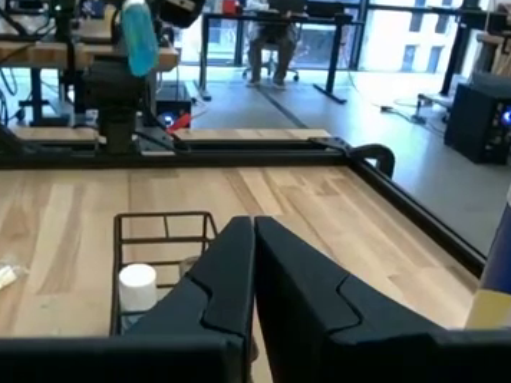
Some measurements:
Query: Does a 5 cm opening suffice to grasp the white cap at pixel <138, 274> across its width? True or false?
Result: true
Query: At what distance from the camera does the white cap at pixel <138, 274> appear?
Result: It's roughly 28.1 cm from the lens.
